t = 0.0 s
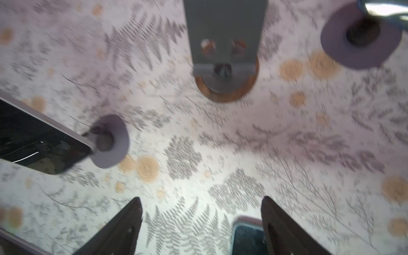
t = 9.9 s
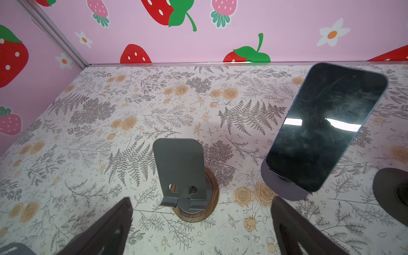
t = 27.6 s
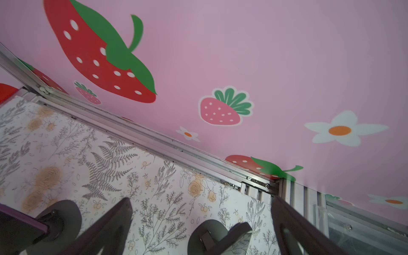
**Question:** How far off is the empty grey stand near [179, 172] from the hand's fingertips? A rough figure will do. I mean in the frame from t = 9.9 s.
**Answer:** 11 cm in a straight line.

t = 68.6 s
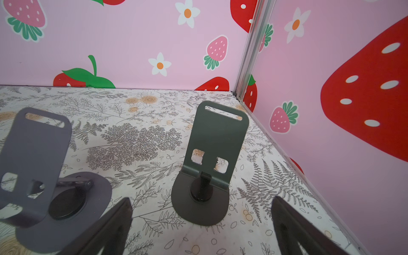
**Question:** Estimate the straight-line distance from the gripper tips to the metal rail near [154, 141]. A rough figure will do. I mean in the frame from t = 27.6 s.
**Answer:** Estimated at 30 cm.

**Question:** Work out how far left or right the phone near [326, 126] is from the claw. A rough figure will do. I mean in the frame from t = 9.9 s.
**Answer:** Should be 16 cm to the right.

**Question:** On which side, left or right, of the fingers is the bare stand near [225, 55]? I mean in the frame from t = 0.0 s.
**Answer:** Right for the bare stand near [225, 55].

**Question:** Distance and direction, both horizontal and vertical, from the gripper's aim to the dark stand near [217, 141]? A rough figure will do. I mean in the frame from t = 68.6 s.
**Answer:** Move 2 cm to the right and 0 cm up to align with the dark stand near [217, 141].

